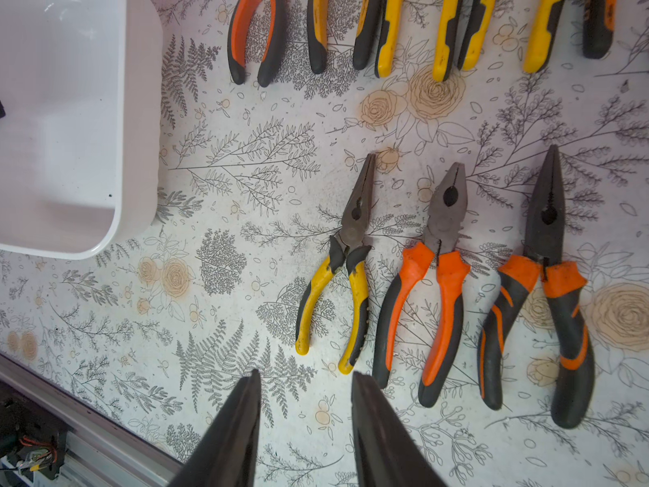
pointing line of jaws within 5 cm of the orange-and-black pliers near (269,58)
no
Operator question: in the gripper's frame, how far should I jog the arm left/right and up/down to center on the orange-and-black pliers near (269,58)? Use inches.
1.2 in left, 4.4 in up
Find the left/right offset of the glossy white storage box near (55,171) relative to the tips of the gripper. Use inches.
10.9 in left
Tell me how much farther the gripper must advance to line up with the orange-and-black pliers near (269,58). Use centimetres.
about 21.3 cm
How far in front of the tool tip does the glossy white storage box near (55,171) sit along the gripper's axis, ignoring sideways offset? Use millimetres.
about 236 mm
